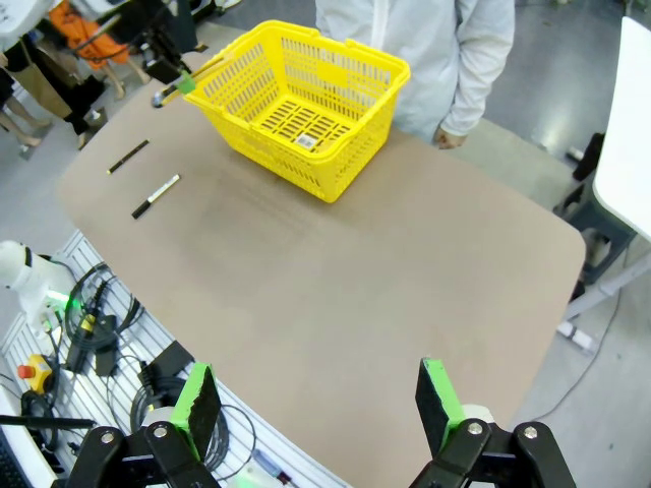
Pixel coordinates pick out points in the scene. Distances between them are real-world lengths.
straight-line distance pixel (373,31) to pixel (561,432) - 1.58m
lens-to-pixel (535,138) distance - 1.62m
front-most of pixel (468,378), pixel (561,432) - Pixel (468,378)
